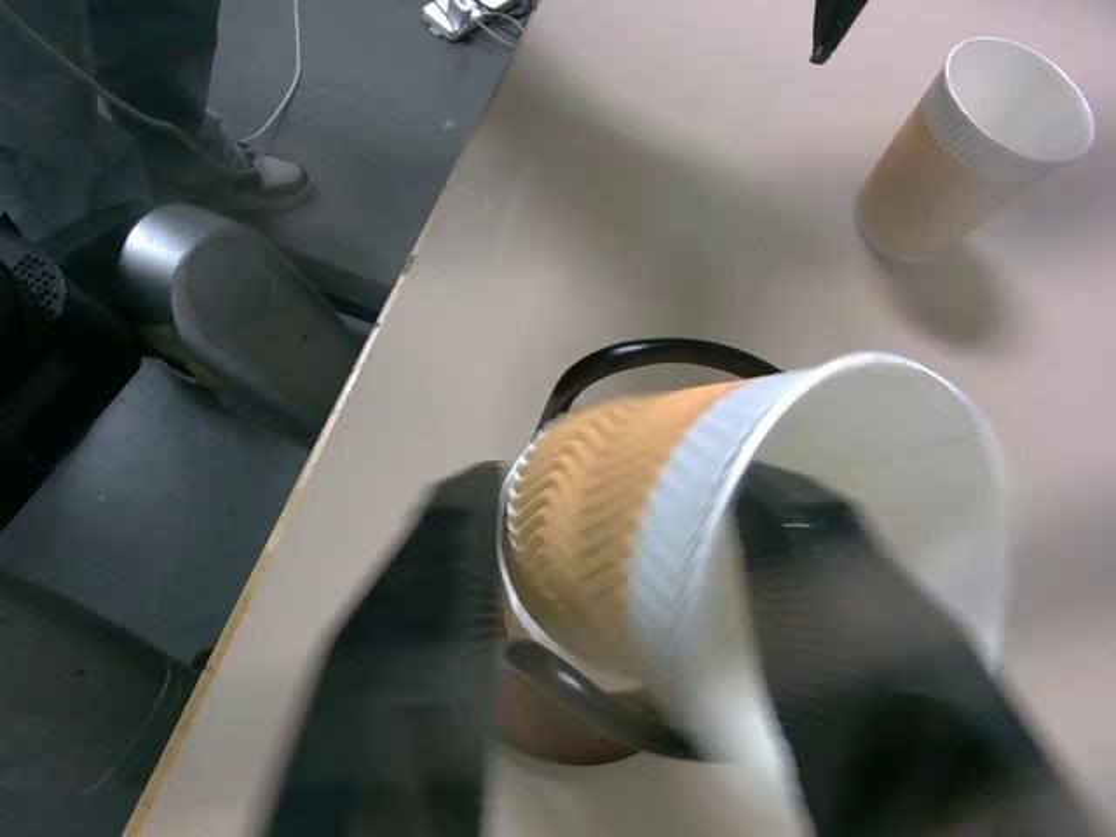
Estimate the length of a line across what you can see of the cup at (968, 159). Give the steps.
True size ≈ 6.0 cm
Edge pixels: (924, 96), (1002, 206)
Apparent size = √((1002 - 924)² + (206 - 96)²) = 135 px
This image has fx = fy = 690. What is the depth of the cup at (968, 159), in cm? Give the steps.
Distance from the camera = focal length × true size / apparent size = 690 × 6.0 / 135 = 30.7 cm
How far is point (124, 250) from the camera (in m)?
0.336
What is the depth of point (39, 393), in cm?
29.2
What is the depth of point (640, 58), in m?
0.368
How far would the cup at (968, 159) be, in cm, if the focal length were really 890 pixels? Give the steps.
Distance from the camera = focal length × true size / apparent size = 890 × 6.0 / 135 = 39.6 cm
